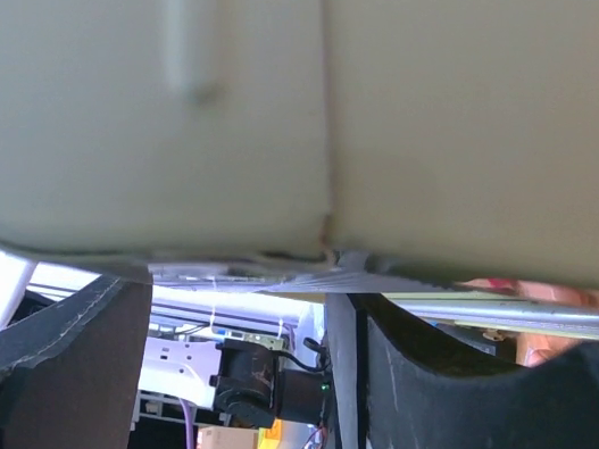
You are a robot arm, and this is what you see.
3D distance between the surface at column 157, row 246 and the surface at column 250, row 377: 550 millimetres
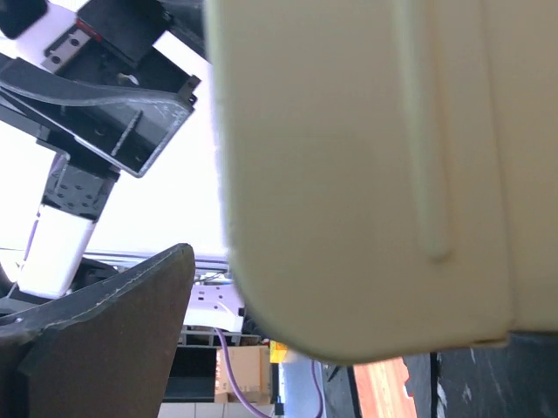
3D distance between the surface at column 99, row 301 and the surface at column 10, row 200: 917 millimetres
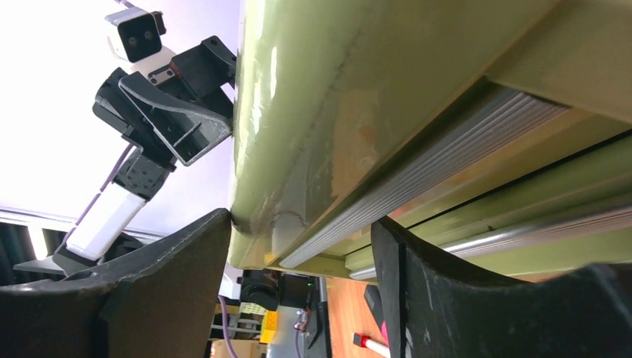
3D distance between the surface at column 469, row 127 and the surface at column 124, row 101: 421 millimetres
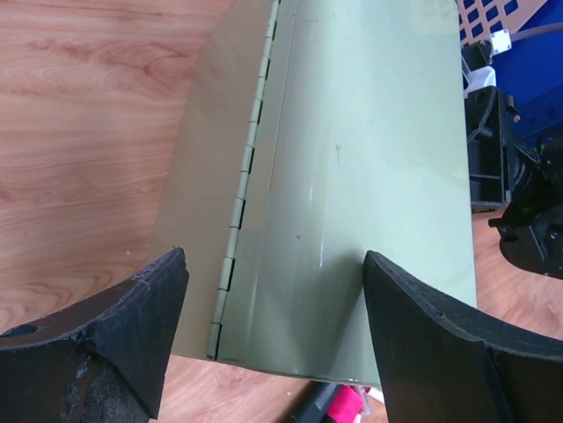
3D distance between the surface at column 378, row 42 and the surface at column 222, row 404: 279 millimetres
